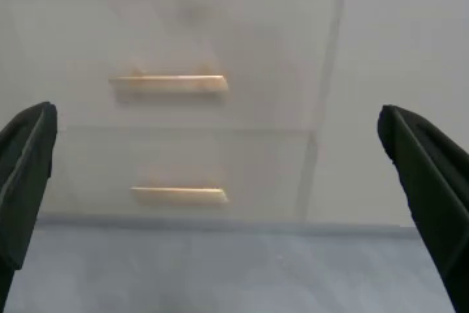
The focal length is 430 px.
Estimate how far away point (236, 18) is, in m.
0.489
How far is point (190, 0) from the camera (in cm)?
48.1
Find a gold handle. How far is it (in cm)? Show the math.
Pixel: (175, 194)
Edge pixels: (133, 194), (225, 196)
Size in pixels = sqrt((225 - 133)^2 + (196 - 194)^2) = 92 px
True size ≈ 15.5 cm
Depth = focal length * true size / size in pixels = 430 * 15.5 / 92 = 72.4 cm
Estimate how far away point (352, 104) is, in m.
0.549
